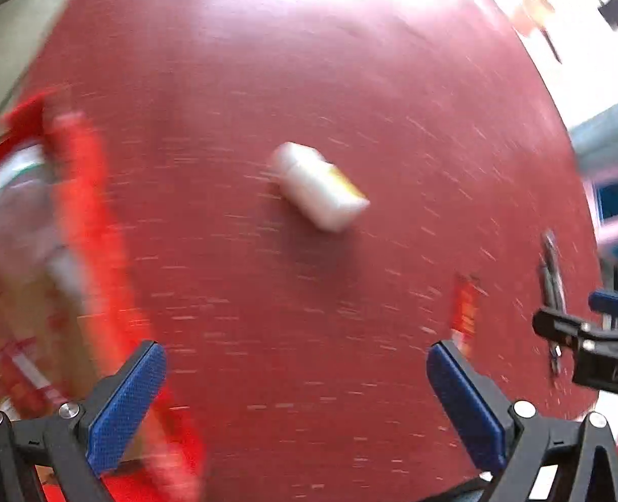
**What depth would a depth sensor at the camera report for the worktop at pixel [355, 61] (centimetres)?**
26.9 centimeters

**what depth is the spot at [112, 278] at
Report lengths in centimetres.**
18.9 centimeters

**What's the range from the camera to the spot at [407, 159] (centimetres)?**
25.7 centimeters

